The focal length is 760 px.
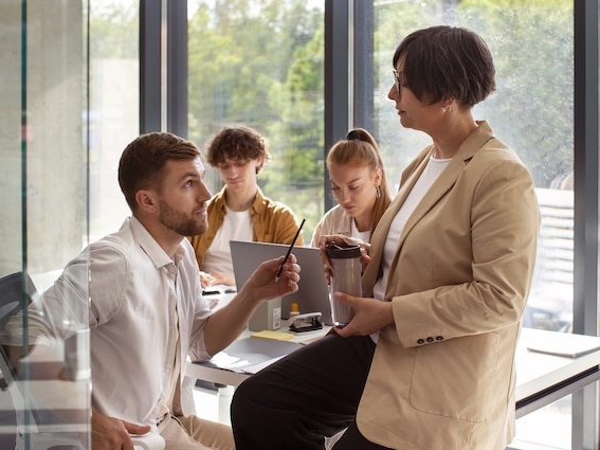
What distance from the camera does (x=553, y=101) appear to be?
11.9 ft

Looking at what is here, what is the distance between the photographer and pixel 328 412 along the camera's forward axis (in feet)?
6.60

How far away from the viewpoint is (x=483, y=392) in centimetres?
172

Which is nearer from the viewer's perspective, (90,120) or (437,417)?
(90,120)

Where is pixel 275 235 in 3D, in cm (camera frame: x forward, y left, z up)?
(400, 13, -6)

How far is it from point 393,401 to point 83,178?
1175mm

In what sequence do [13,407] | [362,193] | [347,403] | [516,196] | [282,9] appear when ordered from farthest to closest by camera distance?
[282,9], [362,193], [347,403], [516,196], [13,407]

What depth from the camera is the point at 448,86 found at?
1.81 m

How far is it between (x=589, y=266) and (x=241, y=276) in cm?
170

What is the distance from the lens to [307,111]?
15.0 ft

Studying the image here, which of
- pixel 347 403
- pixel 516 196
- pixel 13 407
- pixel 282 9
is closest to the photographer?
pixel 13 407

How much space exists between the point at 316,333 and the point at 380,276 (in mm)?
593

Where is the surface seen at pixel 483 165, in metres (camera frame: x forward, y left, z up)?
(1.71, -0.41, 0.13)

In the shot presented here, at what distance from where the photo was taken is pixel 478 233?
1.66 metres

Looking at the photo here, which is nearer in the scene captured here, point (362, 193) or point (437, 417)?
point (437, 417)

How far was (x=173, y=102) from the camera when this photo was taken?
5062 mm

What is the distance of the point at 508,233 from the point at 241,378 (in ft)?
2.85

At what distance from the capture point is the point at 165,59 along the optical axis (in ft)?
16.6

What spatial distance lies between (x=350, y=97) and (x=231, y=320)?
8.28 ft

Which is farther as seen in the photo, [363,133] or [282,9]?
[282,9]

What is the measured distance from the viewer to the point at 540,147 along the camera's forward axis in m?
3.70

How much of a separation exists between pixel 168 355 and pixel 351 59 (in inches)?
111

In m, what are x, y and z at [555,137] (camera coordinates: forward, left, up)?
(3.65, -1.23, 0.42)
